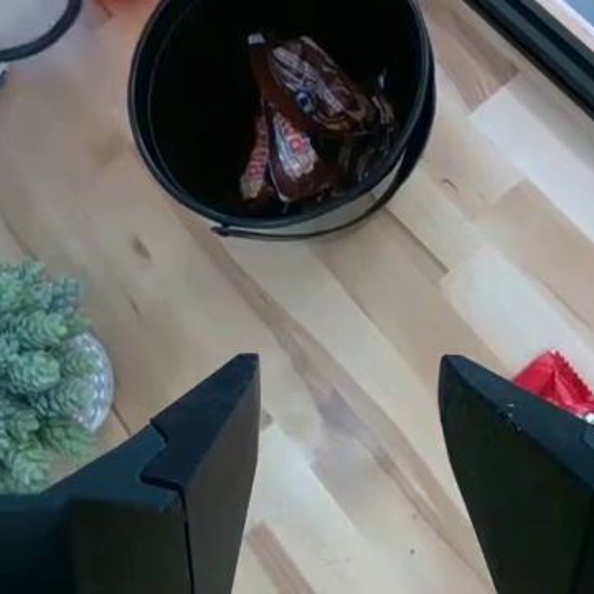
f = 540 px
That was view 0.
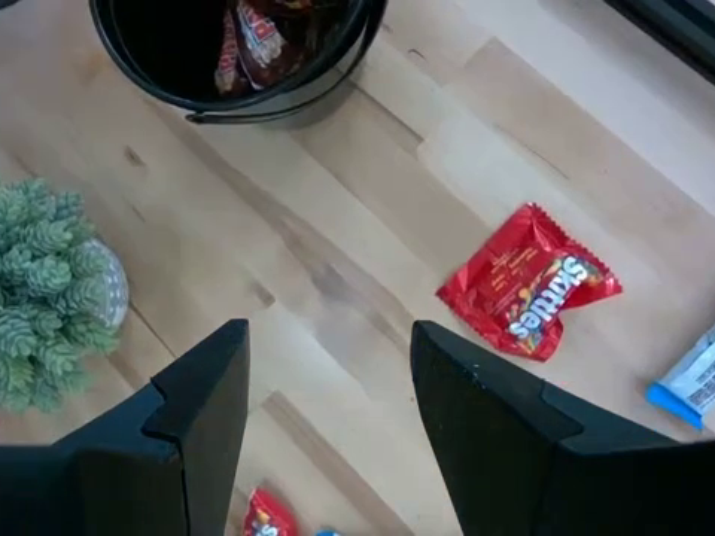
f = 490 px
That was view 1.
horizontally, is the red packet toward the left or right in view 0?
right

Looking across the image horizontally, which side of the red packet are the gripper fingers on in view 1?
left

